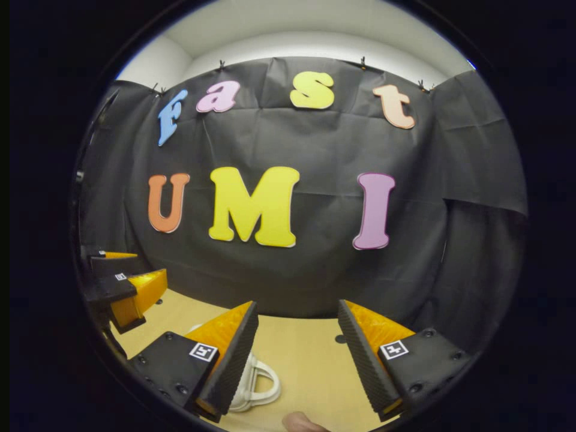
the desk located at (303, 360) range from camera (cm) ... 44.3
the spot at (281, 111) range from camera (cm) ... 67.2
the spot at (329, 327) range from camera (cm) ... 63.7
the spot at (385, 297) range from camera (cm) ... 67.8
the spot at (258, 144) range from camera (cm) ... 68.2
